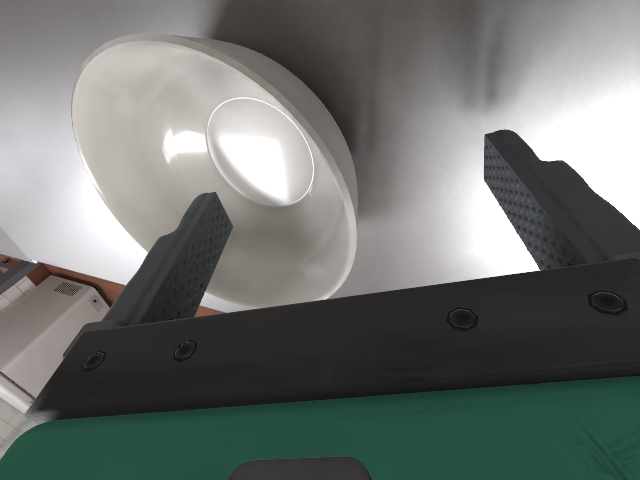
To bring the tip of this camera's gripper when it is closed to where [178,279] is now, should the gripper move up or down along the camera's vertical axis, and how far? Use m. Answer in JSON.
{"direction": "down", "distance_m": 0.036}

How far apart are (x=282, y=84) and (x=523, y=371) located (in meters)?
0.114

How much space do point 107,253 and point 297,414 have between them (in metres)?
0.384

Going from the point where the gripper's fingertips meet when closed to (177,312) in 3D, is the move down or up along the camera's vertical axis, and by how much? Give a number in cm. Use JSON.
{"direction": "down", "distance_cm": 4.7}

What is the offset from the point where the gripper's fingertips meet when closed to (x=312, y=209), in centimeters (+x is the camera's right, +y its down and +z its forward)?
(-1.5, 0.5, 5.9)

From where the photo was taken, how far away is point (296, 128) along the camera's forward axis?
184mm

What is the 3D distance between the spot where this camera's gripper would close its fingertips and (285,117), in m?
0.058

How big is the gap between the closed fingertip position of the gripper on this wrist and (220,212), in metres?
0.055

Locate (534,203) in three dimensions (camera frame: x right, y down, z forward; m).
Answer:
(0.059, -0.010, 0.098)

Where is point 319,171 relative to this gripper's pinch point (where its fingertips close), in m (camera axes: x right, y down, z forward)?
(-0.011, -0.014, 0.043)

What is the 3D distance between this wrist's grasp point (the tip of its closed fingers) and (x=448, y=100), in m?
0.060

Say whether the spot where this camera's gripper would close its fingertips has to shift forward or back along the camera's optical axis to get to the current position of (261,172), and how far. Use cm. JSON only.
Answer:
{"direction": "forward", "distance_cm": 6.2}

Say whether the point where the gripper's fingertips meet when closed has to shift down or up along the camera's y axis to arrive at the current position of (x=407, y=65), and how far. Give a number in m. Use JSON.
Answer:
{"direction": "up", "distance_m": 0.052}

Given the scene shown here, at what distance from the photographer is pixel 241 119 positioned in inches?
7.60

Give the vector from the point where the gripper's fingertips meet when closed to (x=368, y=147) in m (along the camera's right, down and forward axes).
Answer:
(0.015, -0.025, 0.034)

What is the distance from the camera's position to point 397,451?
0.044m

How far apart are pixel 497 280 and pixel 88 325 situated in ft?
0.334

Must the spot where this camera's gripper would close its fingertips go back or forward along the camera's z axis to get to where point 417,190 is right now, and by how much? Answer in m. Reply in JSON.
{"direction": "forward", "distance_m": 0.039}

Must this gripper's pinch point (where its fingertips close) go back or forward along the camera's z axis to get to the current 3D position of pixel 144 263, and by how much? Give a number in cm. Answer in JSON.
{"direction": "back", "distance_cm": 2.8}

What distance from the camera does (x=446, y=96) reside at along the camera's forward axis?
0.509ft
